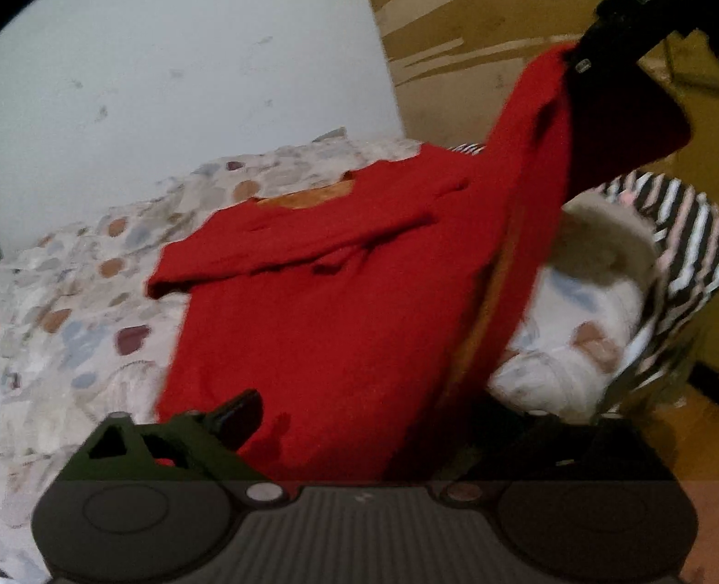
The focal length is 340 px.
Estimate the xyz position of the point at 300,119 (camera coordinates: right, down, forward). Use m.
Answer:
(-0.276, -0.804, 1.423)

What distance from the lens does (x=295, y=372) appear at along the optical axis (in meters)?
0.188

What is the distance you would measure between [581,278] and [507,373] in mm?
93

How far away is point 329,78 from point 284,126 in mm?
320

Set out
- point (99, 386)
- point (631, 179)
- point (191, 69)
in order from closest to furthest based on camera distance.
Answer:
point (99, 386), point (631, 179), point (191, 69)

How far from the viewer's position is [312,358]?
19.2 cm

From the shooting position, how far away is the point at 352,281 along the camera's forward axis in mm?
248

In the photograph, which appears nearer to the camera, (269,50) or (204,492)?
(204,492)

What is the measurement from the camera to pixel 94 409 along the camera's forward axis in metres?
0.204

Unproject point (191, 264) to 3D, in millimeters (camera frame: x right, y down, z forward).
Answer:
(-179, -31, 332)

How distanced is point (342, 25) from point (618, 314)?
1.732 metres

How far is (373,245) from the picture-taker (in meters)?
0.287

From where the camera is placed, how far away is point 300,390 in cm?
17.5

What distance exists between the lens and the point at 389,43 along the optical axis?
4.288ft

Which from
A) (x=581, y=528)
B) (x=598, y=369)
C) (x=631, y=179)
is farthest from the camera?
(x=631, y=179)

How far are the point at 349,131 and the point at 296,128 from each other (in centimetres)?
25.2

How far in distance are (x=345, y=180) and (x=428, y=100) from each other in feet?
3.238

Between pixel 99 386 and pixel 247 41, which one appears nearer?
pixel 99 386

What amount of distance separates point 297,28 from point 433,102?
2.440ft

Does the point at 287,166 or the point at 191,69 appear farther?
the point at 191,69

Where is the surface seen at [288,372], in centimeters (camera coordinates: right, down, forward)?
(-4.1, 4.6, 19.0)

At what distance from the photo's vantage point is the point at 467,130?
113.4 cm

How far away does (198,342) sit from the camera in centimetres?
23.6
